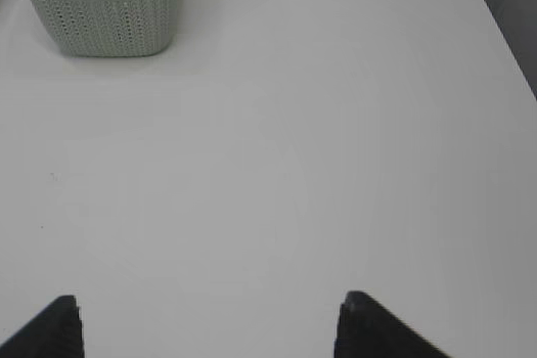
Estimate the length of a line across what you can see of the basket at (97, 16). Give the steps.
Physical size ≈ 13.3 cm
Edges: (39, 16), (177, 16)
Size in pixels = 177 - 39 = 138 px
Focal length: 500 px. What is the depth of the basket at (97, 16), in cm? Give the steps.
Depth = focal length × physical size / size in pixels = 500 × 13.3 / 138 = 48.2 cm
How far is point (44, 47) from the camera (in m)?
0.542
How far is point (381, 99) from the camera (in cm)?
48.1
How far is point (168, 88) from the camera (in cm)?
49.9
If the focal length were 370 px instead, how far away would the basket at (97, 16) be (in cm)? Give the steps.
Depth = focal length × physical size / size in pixels = 370 × 13.3 / 138 = 35.7 cm
